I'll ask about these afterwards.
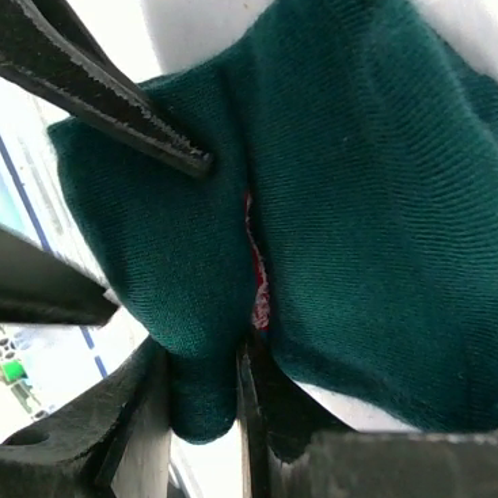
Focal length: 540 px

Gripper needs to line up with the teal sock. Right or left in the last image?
right

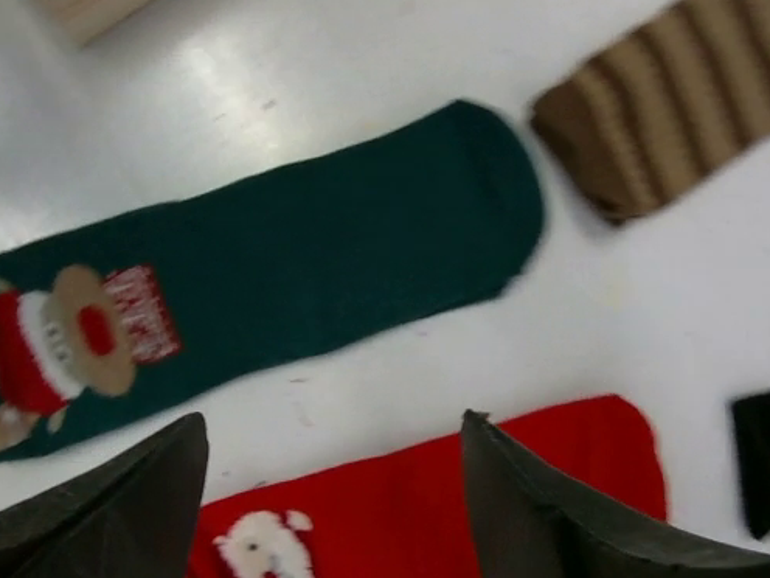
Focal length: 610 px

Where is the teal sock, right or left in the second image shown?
left

